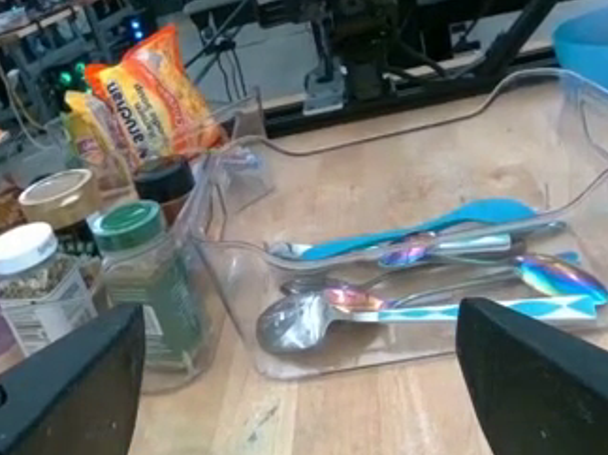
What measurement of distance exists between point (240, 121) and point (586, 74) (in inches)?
13.40

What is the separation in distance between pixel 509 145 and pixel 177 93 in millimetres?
326

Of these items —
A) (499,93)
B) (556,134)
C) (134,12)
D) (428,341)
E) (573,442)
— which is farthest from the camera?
(134,12)

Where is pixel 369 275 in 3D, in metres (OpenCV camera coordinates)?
(0.044, 0.033, 0.431)

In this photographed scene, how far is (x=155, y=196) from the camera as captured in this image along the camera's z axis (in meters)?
0.434

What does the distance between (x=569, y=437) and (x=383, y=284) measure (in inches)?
13.78

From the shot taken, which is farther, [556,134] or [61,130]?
[61,130]

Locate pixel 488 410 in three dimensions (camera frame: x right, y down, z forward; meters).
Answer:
(0.029, 0.029, 0.100)

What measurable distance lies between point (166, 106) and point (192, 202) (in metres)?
0.251

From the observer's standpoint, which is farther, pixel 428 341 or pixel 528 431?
pixel 428 341

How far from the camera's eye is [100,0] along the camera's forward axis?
459.1 centimetres

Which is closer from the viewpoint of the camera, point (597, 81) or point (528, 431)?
point (528, 431)

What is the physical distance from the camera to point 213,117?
64.1 centimetres

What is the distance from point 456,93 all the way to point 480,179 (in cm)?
22.1

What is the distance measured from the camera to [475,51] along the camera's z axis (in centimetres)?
85.2

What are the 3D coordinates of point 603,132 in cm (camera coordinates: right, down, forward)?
(17.9, -5.8, 38.5)

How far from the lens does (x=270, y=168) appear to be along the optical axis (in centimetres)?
65.5

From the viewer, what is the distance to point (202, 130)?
623 mm

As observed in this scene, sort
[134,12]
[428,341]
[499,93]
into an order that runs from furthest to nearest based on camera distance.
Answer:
1. [134,12]
2. [499,93]
3. [428,341]

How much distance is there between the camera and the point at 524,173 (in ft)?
1.762

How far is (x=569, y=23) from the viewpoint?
0.663 metres

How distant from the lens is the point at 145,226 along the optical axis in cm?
35.9

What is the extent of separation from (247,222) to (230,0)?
0.679m
